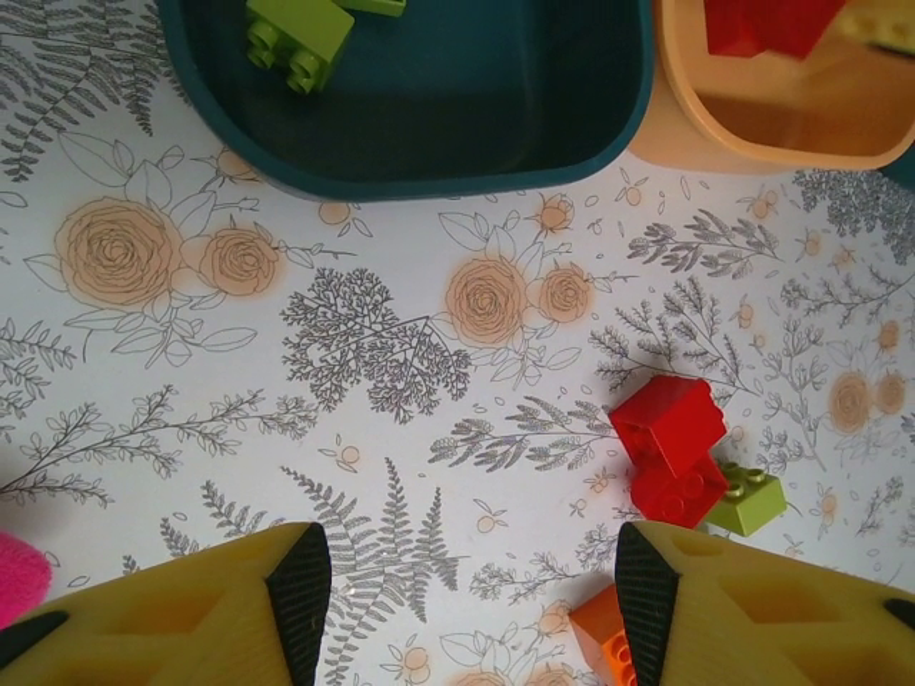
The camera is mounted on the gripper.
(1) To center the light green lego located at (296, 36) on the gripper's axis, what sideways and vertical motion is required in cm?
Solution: For a straight-on approach to the light green lego located at (296, 36), shift the end effector 6 centimetres left and 8 centimetres up.
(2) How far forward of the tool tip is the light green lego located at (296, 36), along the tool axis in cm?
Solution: The light green lego located at (296, 36) lies ahead of the gripper tips, along the gripper axis, by 15 centimetres.
